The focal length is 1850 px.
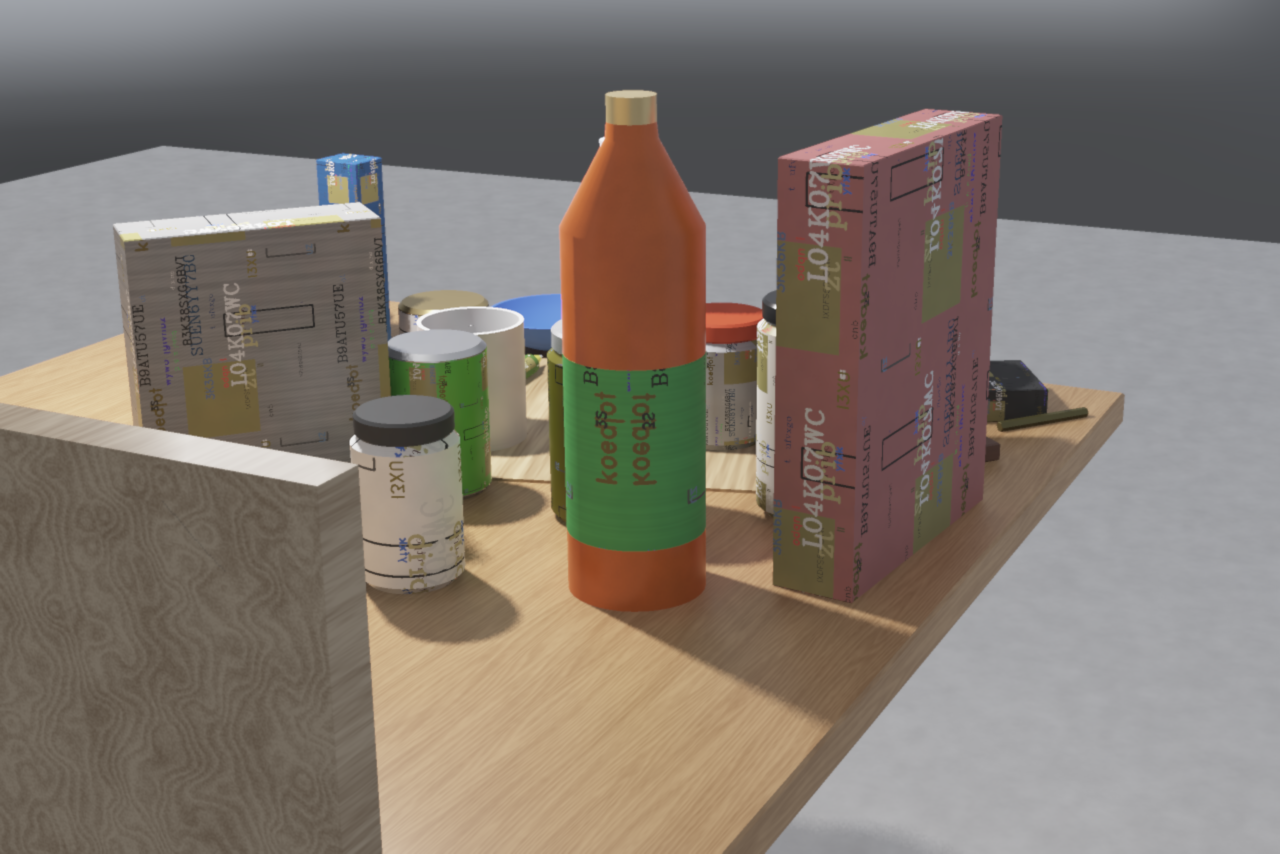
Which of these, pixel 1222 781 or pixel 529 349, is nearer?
pixel 529 349

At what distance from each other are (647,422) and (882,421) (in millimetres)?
151

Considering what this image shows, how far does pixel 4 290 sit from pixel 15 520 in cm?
496.7

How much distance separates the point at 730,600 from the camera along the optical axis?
1.157m

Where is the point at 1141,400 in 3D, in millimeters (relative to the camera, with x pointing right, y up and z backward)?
(1131, 60, -4176)

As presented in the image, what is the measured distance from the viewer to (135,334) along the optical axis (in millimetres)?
1204

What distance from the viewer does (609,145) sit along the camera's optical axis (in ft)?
3.556

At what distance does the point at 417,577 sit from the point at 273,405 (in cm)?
17.9

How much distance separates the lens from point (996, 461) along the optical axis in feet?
4.585

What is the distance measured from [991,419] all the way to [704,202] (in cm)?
491.9

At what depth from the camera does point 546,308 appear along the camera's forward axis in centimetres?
176.0

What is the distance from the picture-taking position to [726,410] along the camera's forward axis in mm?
1405

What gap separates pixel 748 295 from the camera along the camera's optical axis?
512.0cm

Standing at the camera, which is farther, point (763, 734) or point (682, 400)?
point (682, 400)

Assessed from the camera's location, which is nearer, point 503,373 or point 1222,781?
point 503,373

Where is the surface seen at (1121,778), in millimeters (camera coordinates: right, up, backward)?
(663, -484, -2552)

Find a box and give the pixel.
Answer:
(256, 325)

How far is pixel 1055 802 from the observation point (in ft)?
8.179
